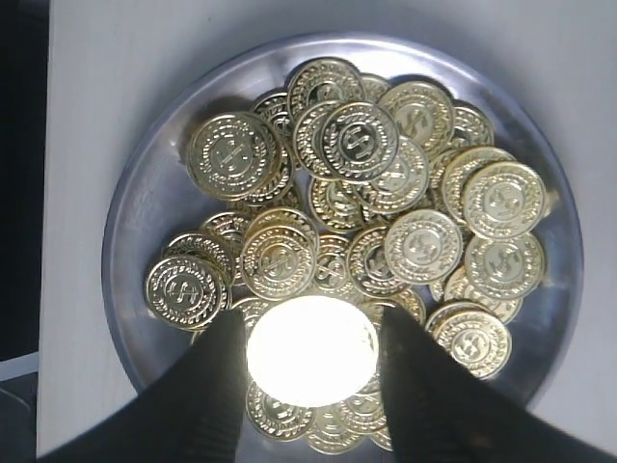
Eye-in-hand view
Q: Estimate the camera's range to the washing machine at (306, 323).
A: I can't answer that: there isn't a washing machine in the photo.
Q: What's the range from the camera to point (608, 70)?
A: Roughly 20.8 cm
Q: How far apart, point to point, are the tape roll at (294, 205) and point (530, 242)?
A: The camera can't see the tape roll from here.
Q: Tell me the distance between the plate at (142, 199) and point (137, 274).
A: Roughly 3.4 cm
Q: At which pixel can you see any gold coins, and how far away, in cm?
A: (421, 243), 21.0 cm
